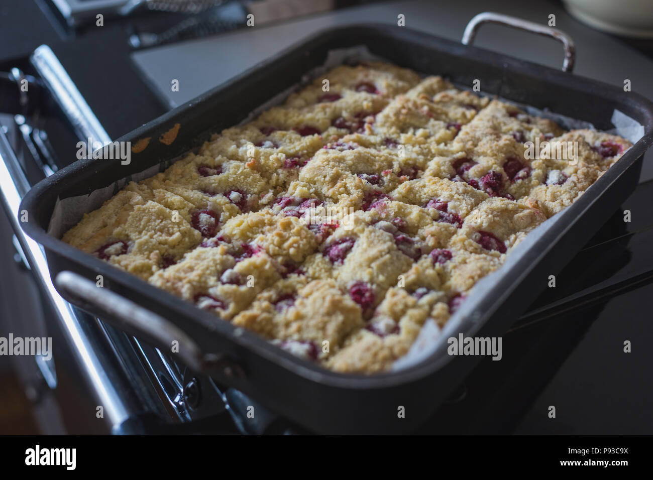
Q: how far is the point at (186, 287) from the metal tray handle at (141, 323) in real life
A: 6.7 centimetres.
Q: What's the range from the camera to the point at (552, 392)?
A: 54.1 centimetres.
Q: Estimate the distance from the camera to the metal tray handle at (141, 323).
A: 46.1 centimetres.
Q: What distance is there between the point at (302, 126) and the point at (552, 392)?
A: 26.1 centimetres.
